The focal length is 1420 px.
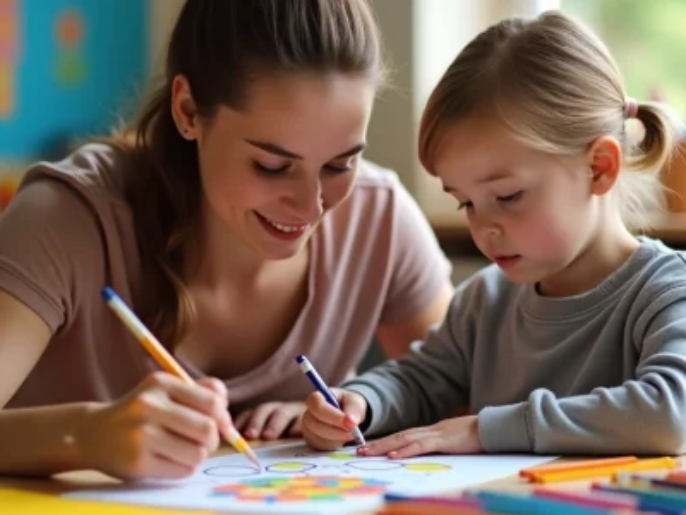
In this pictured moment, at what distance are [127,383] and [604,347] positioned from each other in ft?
1.91

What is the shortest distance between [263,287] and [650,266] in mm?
520

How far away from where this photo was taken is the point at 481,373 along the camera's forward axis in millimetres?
1585

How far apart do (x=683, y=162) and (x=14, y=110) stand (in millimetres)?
1850

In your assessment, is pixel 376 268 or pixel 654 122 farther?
pixel 376 268

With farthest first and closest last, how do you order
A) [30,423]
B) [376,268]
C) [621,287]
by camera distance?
[376,268], [621,287], [30,423]

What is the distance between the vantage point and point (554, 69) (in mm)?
1457

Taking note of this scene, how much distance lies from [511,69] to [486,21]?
7.38 ft

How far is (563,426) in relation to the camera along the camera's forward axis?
1289mm

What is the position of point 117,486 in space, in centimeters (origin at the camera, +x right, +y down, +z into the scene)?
(-19, 19, 119)

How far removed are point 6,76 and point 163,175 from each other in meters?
2.36

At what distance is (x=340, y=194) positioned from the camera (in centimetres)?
155

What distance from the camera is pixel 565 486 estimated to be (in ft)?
3.76

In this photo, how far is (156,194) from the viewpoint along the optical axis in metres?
1.67

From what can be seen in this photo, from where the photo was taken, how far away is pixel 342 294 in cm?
183

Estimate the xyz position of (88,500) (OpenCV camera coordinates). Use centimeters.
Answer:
(-20, 19, 114)

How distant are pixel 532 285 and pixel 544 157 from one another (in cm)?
19

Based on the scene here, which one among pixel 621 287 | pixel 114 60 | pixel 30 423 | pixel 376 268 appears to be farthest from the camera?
pixel 114 60

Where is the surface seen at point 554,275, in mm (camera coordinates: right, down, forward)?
(229, 19, 1537)

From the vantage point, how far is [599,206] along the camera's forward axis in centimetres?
150

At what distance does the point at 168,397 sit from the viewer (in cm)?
117
